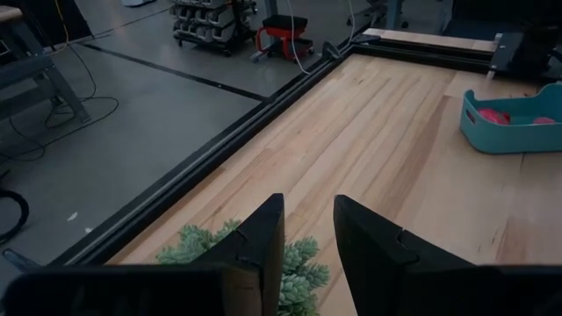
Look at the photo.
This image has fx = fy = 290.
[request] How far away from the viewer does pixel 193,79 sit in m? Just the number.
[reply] 2.759
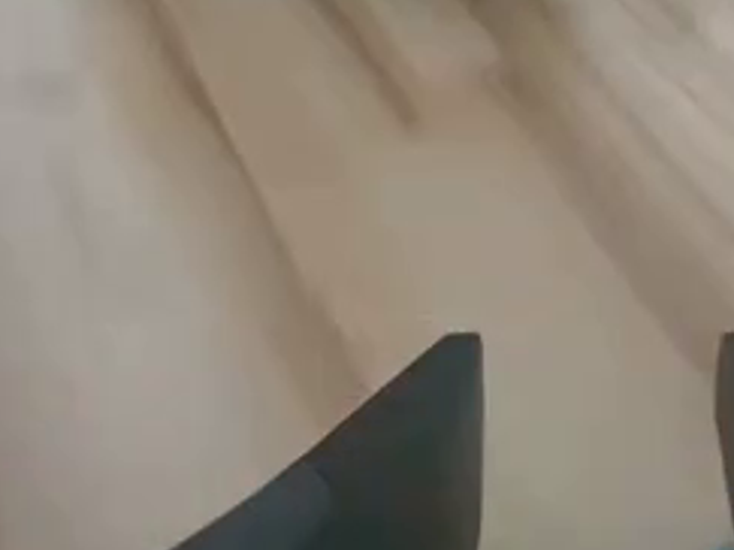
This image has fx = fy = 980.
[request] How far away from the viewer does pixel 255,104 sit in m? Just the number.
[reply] 0.464
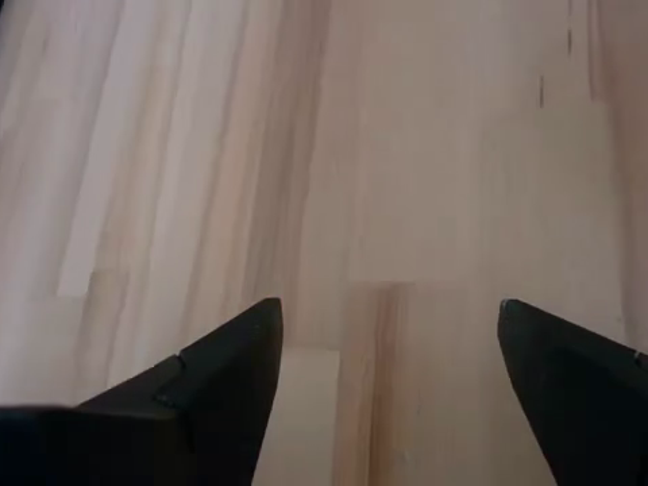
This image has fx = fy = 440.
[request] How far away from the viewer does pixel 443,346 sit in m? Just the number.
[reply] 0.147
